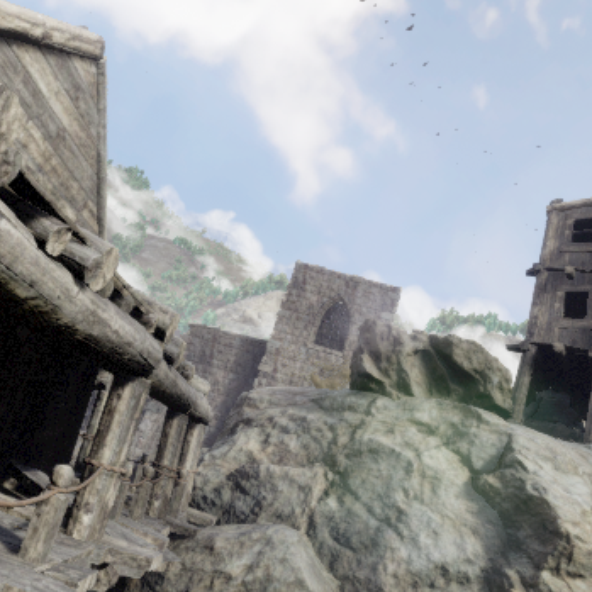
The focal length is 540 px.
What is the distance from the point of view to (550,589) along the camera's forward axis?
8753mm

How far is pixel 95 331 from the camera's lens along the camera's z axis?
5271 mm

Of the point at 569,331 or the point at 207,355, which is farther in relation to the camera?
the point at 207,355

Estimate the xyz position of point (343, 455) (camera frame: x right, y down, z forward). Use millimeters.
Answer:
(1163, 3543, 12676)

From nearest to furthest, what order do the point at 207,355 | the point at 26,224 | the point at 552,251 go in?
the point at 26,224 → the point at 552,251 → the point at 207,355

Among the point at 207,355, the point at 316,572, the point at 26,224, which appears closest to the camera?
the point at 26,224

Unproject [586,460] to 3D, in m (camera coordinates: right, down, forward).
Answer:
(6.14, 3.42, 11.21)

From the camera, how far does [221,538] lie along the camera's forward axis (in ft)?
33.5

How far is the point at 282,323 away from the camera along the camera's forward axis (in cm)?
2947

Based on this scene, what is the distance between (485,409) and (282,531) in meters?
5.90

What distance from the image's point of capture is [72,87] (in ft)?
26.2

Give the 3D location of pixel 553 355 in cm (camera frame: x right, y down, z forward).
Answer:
(853, 192, 1729)

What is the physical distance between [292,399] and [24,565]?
37.2 feet

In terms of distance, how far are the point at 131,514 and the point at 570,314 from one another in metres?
17.6

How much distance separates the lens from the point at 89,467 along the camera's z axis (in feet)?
21.9

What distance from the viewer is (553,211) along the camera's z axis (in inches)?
728

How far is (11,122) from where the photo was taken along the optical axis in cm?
323

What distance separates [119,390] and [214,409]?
23290mm

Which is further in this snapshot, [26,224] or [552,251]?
[552,251]

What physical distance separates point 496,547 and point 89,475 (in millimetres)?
7058

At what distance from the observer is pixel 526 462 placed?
10284 millimetres

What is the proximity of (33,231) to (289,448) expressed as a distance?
10.7 metres

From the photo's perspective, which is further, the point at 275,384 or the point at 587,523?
the point at 275,384
